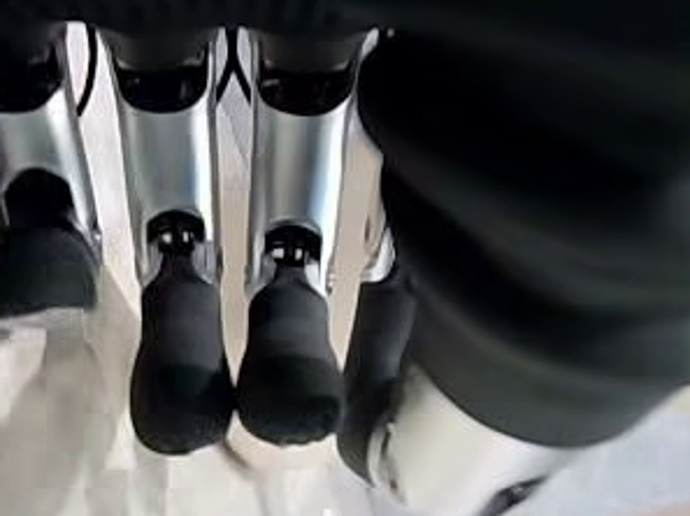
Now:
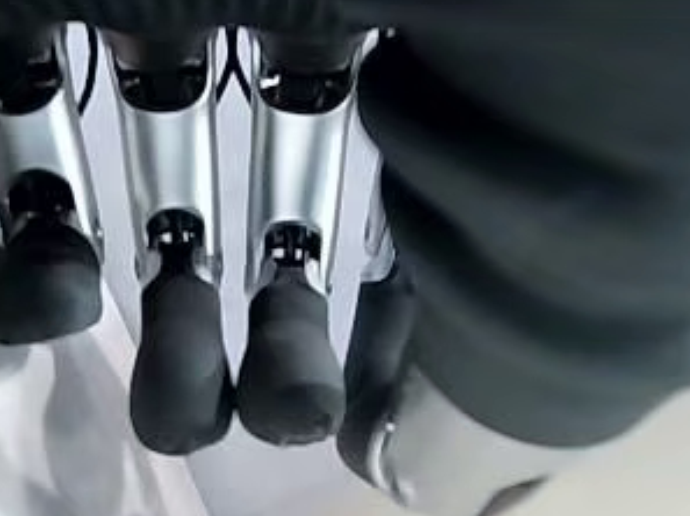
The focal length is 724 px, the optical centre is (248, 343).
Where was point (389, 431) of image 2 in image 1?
on the gripper
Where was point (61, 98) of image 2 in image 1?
on the gripper
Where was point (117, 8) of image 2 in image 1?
on the gripper
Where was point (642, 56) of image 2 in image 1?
on the gripper
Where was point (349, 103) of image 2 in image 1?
on the gripper
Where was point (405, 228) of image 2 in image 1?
on the gripper
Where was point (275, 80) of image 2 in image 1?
on the gripper
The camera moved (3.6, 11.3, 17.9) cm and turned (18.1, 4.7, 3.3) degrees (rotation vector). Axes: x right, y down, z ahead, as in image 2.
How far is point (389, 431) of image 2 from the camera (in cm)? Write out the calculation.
Match in image 1: it moves with the camera, so can't triangulate
Estimated depth ~ 11.1 cm
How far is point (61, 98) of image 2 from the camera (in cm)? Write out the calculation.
Match in image 1: it moves with the camera, so can't triangulate
Estimated depth ~ 12.3 cm
